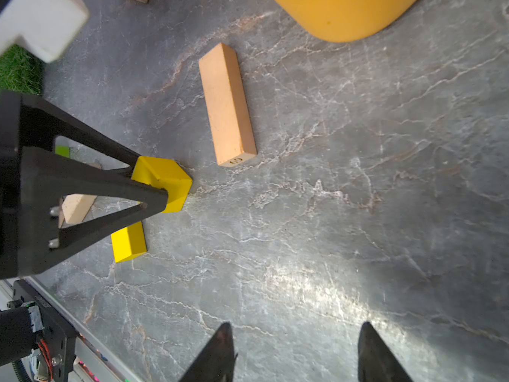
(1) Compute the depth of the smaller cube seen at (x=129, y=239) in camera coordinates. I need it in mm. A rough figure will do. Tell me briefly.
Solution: Approximately 226 millimetres.
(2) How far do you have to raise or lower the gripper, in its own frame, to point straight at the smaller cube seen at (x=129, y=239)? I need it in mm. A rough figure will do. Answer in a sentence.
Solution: You'd move 47 millimetres down.
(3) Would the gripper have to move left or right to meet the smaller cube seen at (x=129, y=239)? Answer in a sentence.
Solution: It's left for the smaller cube seen at (x=129, y=239).
